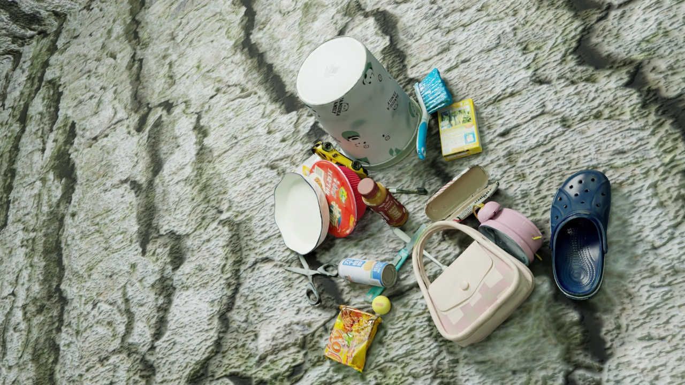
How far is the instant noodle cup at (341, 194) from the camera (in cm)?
118.5
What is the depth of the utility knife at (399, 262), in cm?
109.8
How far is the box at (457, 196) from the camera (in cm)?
105.5
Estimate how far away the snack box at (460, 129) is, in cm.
116.0
